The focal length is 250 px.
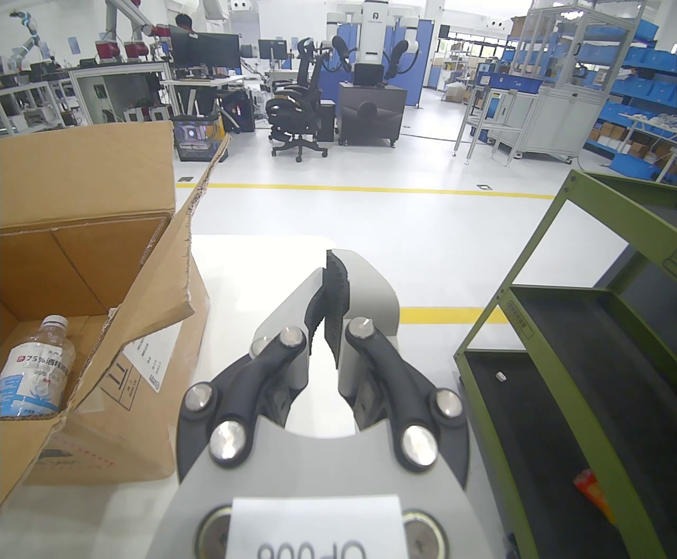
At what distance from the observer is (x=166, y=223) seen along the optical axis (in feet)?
0.992

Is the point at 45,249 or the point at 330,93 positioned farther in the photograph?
the point at 330,93

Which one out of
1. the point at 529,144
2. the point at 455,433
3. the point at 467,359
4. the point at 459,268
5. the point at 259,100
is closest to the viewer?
the point at 455,433

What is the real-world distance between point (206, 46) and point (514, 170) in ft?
12.388

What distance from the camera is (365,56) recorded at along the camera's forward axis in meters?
2.846

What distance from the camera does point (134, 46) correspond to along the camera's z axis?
8.459ft

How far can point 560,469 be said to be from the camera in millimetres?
608

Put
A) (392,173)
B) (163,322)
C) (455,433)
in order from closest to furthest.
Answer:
(455,433), (163,322), (392,173)

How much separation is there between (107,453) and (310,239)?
0.447 metres

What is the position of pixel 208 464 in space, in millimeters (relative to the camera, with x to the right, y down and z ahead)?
(-26, 43, 55)

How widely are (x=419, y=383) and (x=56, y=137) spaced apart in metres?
0.467

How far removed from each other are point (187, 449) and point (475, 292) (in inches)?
59.44

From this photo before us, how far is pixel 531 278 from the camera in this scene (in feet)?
4.629

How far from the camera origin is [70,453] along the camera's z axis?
0.170 m

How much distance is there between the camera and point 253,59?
4071mm

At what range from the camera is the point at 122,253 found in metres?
0.324

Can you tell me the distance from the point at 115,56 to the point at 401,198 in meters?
3.418

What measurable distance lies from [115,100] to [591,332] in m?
4.353

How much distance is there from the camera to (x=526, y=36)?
2990 mm

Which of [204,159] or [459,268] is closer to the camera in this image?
[459,268]

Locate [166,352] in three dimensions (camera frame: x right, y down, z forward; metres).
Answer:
(-0.161, 0.082, 0.255)

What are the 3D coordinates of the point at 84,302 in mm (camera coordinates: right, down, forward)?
(-352, 45, 360)

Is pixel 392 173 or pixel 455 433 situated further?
pixel 392 173
